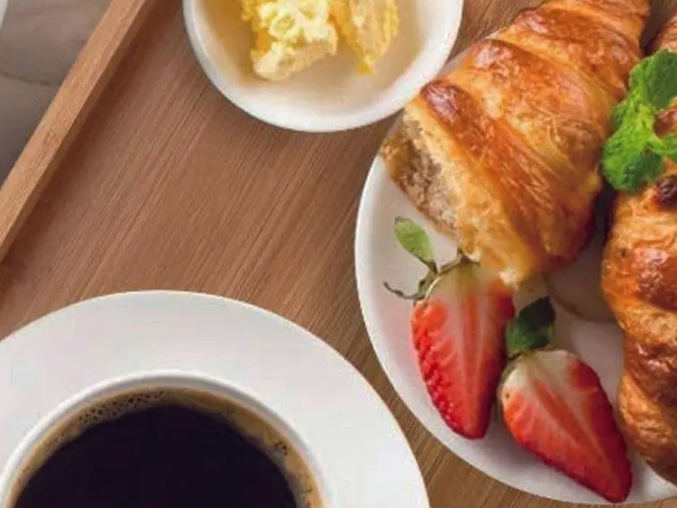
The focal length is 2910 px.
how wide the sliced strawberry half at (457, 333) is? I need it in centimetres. 2.5 cm
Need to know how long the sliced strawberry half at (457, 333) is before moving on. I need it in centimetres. 5.9 cm
